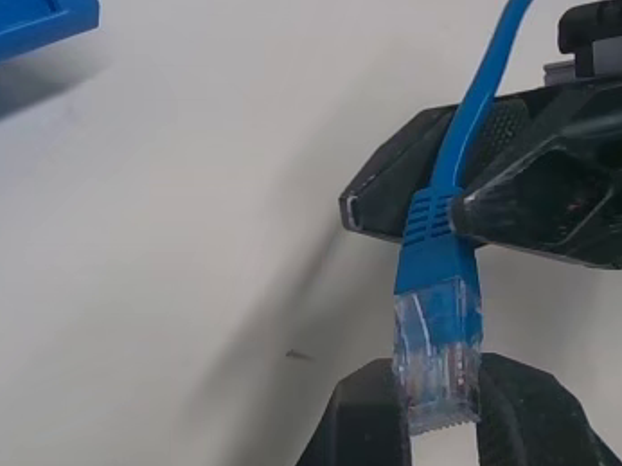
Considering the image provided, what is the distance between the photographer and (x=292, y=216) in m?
0.22

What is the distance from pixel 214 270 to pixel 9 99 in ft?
0.26

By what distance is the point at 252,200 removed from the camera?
218 mm

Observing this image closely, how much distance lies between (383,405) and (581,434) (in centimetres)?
2.2

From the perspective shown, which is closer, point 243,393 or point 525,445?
point 525,445

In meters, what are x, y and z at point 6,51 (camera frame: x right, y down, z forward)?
(-0.075, -0.044, 0.188)

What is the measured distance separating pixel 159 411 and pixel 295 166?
0.11 meters

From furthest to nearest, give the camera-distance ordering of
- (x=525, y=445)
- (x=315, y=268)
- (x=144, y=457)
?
1. (x=315, y=268)
2. (x=144, y=457)
3. (x=525, y=445)

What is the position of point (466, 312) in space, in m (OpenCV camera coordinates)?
(0.022, 0.011, 0.097)

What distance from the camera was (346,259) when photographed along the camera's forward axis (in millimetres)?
214

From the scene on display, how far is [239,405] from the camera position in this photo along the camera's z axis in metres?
0.16

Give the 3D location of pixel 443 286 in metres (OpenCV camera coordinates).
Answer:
(0.019, 0.008, 0.099)

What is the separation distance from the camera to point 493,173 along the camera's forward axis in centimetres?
11.1

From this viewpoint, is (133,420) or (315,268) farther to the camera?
(315,268)

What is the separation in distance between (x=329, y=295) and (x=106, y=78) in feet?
0.34

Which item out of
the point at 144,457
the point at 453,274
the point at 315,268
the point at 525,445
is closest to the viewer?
the point at 525,445

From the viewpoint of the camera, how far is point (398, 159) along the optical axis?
135 mm

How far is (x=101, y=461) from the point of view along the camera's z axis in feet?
0.46

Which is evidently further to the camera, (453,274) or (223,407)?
(223,407)

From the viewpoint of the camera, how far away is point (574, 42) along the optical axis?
0.15 metres

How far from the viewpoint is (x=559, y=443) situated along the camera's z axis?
0.07m

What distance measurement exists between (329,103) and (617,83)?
15.9cm

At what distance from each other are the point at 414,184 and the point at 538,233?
28 millimetres
